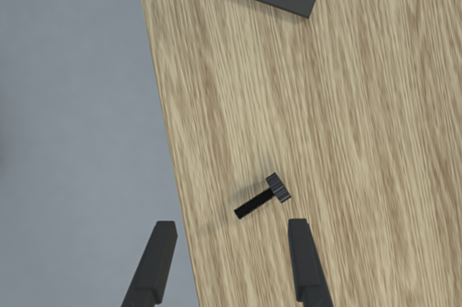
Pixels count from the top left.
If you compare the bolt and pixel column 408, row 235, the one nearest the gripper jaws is the bolt.
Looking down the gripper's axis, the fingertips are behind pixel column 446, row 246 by 7.0 centimetres.
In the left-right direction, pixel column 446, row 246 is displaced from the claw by 16.8 centimetres to the right.
